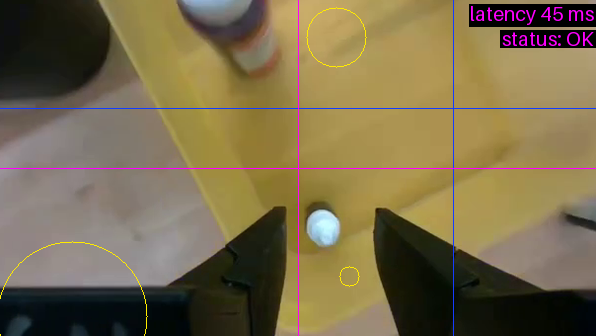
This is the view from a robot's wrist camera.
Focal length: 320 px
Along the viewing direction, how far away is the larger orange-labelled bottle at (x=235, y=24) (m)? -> 0.109 m
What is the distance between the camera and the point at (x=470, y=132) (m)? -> 0.200 m
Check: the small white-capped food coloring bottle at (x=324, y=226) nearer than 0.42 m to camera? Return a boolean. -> true
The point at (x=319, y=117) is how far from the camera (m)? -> 0.199 m
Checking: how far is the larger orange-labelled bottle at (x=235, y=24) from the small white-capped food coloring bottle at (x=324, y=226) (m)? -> 0.108 m
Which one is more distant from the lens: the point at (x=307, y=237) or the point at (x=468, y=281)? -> the point at (x=307, y=237)
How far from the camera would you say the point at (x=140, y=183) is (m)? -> 0.202 m
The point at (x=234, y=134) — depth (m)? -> 0.199 m
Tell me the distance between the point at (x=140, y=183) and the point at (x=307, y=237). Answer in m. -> 0.110 m
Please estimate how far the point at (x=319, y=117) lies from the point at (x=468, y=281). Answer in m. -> 0.149 m
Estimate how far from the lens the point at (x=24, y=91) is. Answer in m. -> 0.156 m
